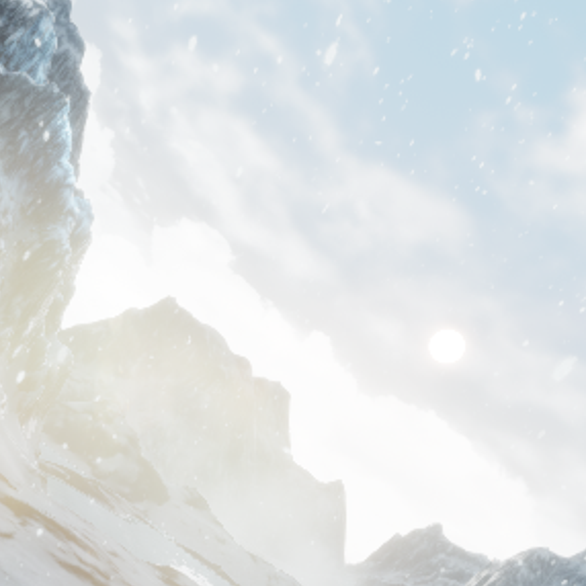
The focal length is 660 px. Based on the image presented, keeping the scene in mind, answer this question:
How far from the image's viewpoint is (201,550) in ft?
168

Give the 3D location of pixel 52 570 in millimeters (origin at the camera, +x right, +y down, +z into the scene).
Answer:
(-5623, 6467, 13891)

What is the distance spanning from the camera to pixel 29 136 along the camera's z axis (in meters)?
28.2

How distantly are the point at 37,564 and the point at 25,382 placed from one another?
16.1 metres

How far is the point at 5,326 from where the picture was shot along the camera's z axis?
2628cm

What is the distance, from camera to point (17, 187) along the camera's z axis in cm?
2814

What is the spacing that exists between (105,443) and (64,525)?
4060 cm

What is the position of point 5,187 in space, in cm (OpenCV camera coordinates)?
(-1236, -436, 2735)

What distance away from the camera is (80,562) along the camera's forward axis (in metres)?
15.6

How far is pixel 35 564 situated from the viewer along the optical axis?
529 inches

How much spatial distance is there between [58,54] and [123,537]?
99.5 feet

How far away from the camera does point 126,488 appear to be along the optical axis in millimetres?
52993

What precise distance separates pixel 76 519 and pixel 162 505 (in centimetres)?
3385

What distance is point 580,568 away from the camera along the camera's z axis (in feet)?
252

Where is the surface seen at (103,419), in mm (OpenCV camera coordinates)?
(-17892, 11895, 58310)

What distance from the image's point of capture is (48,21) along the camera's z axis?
32.2m
